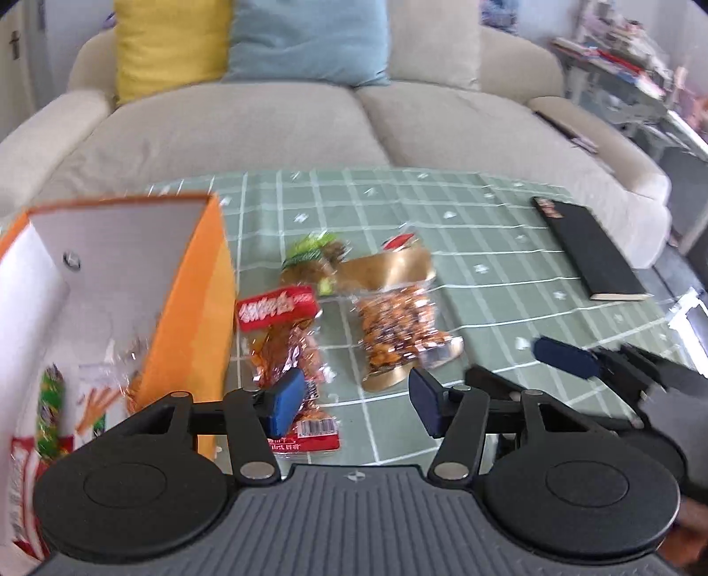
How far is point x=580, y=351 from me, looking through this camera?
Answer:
~17.2 cm
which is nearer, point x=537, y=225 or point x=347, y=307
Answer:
Point x=347, y=307
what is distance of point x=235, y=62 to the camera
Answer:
~66.9 cm
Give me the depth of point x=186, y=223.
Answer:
~21.0 cm
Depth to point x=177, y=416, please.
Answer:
~7.7 cm
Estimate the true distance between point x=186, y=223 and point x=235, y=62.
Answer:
~75.5 cm
